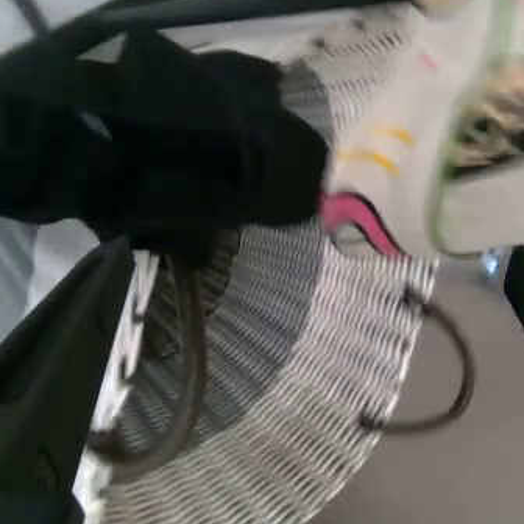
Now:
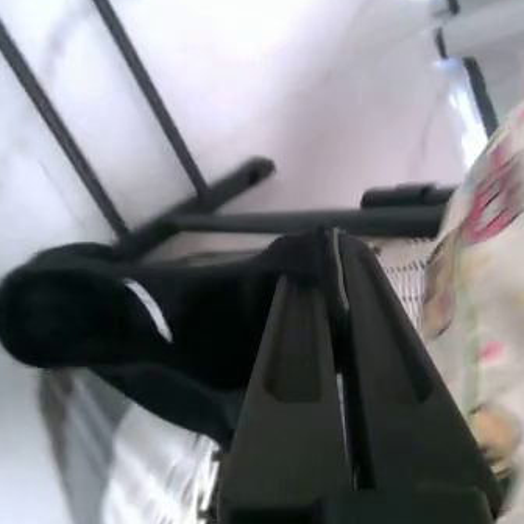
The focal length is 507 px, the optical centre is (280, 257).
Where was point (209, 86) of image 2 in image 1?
out of view
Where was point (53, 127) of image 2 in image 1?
out of view
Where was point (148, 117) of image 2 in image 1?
out of view
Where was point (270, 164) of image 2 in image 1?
out of view
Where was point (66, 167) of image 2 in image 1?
out of view
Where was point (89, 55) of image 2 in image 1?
out of view
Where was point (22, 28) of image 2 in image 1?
out of view
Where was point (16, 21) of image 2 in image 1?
out of view
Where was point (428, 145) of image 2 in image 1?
out of view
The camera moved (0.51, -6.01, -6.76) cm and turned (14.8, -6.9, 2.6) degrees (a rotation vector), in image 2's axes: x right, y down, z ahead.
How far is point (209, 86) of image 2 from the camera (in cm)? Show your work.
In image 1: out of view, so can't triangulate
Depth by eye: about 78.8 cm
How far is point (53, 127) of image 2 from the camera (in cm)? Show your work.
In image 1: out of view, so can't triangulate
Depth by eye: about 66.4 cm
